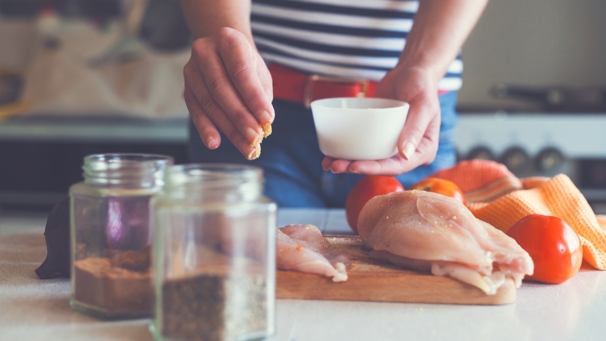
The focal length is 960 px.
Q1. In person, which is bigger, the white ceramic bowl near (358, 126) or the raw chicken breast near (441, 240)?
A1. the raw chicken breast

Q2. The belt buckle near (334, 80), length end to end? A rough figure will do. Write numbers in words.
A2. three inches

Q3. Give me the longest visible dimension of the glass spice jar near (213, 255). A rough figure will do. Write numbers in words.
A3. five inches

